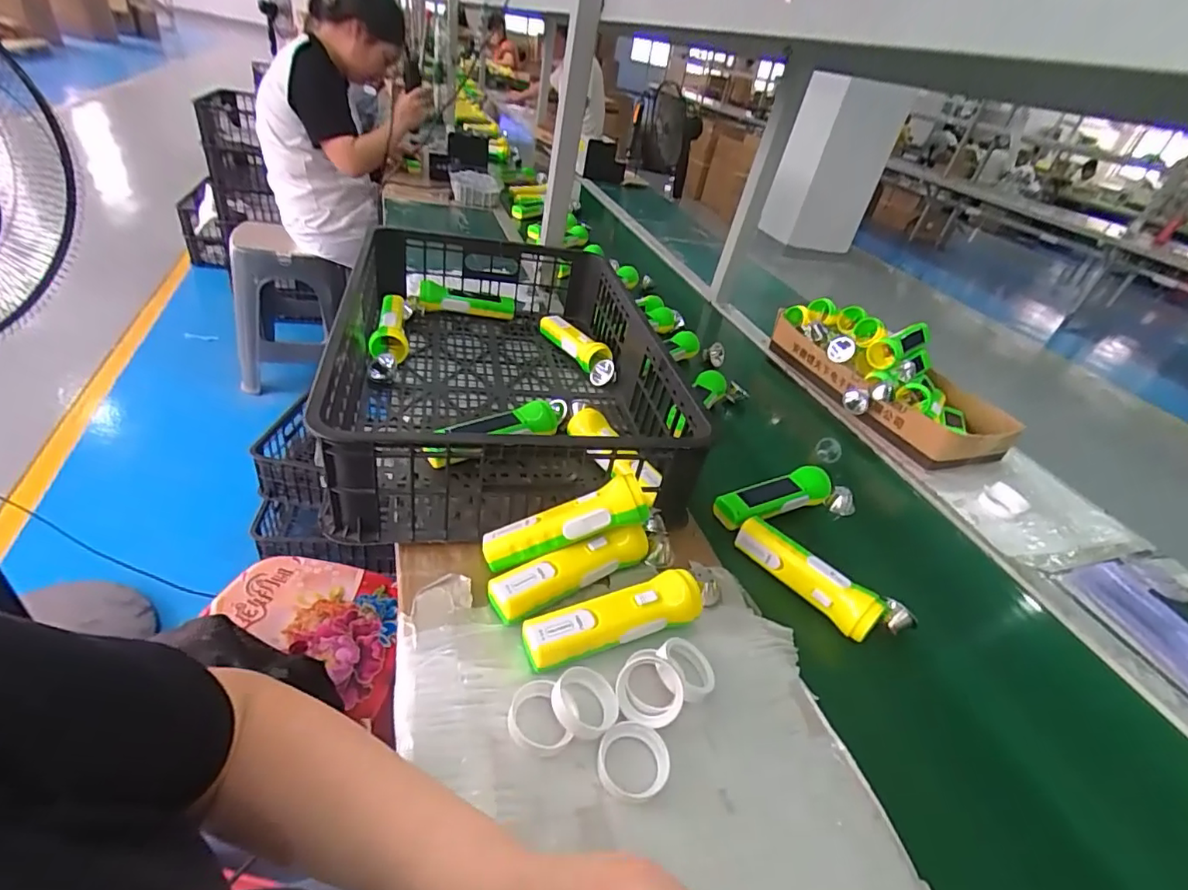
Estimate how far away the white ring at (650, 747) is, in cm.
41.8
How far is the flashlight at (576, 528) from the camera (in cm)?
54.1
